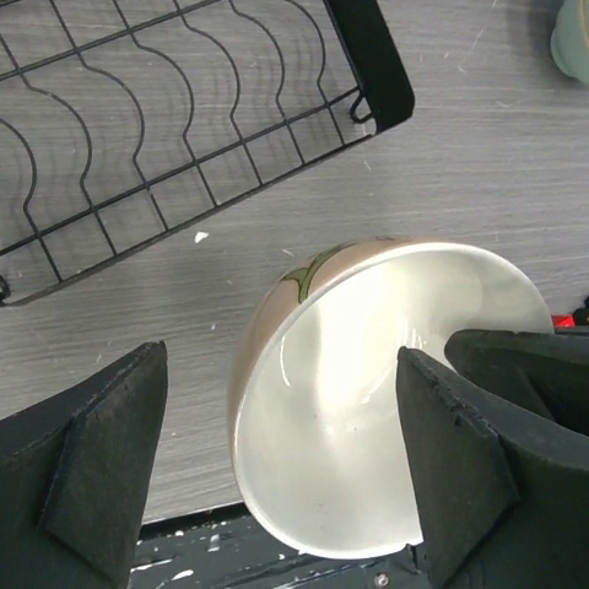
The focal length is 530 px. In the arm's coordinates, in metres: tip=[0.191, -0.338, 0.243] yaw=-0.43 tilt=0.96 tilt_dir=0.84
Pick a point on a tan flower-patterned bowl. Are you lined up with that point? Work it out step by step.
Tan flower-patterned bowl: at (384, 293)
Going straight down, the gripper lands at: (271, 359)
Offset right in the picture ~ 0.059 m
Offset up in the picture ~ 0.022 m
Picture right, in the arm's axes = (cos(yaw), sin(yaw)) = (cos(-0.43), sin(-0.43)) = (0.909, -0.417)
Picture up, in the arm's axes = (-sin(yaw), cos(yaw)) = (0.417, 0.909)
Move = offset right * picture right + offset up * picture up = 0.059 * (0.909, -0.417) + 0.022 * (0.417, 0.909) = (0.063, -0.005) m
Target = tip + move = (0.191, -0.338) + (0.063, -0.005) = (0.254, -0.343) m
Length of the move = sqrt(0.063**2 + (-0.005)**2) = 0.063 m
Lined up (within 0.02 m)? 0.063 >= 0.02, so no
